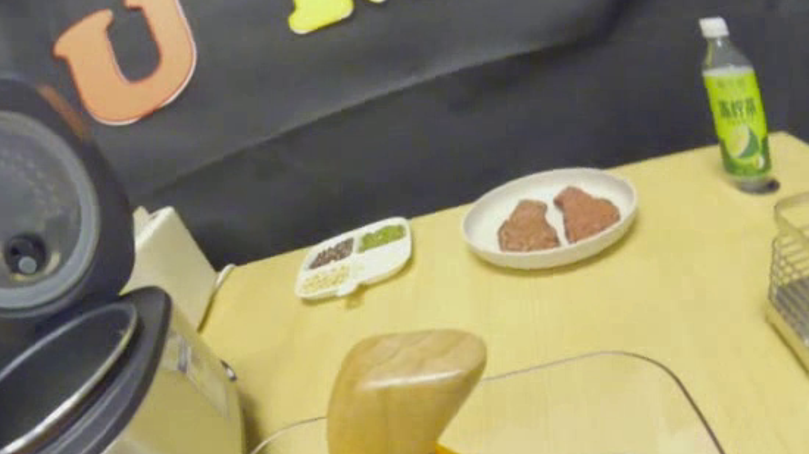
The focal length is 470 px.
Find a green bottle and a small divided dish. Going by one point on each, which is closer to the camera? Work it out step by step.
Green bottle: at (731, 85), depth ~ 36.6 cm
Small divided dish: at (365, 254), depth ~ 62.8 cm
Comparison: 36.6 < 62.8
Closer to the camera: green bottle
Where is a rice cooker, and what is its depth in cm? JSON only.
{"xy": [97, 445], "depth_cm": 17.7}
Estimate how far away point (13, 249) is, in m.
0.31
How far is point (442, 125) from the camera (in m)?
0.75
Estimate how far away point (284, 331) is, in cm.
54.0
